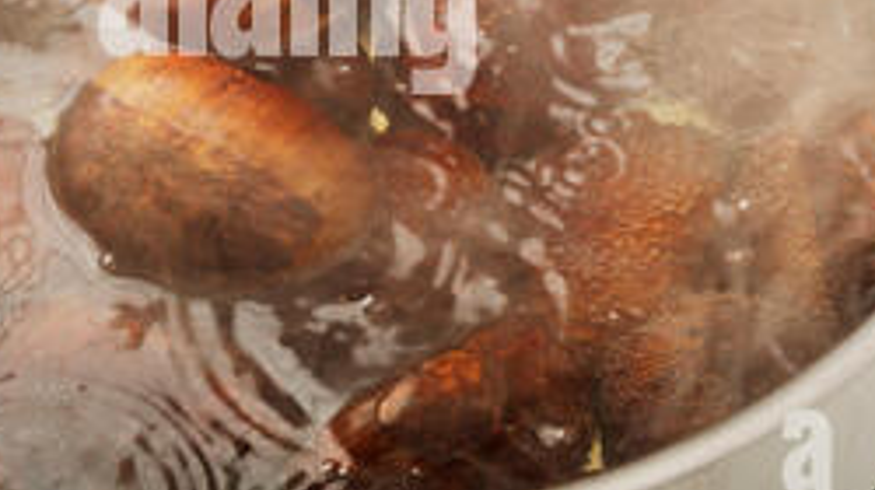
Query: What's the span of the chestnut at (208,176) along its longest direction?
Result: About 0.037 metres
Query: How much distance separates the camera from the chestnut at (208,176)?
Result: About 0.281 metres
